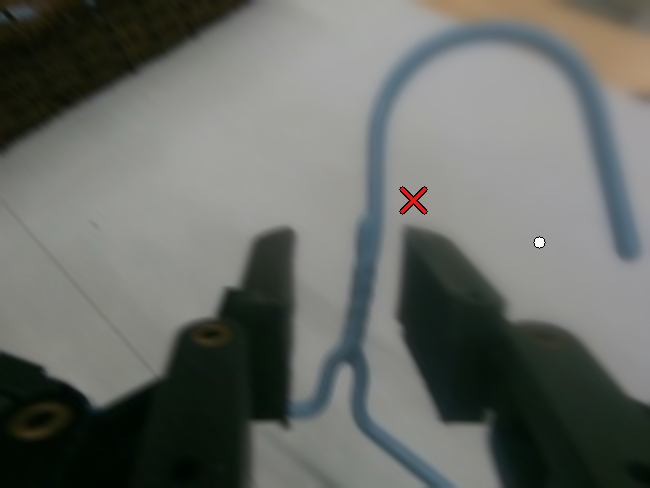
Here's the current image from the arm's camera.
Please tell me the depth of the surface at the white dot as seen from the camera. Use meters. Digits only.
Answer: 0.222
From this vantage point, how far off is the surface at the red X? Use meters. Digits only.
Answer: 0.237
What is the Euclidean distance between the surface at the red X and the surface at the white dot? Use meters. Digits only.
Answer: 0.065
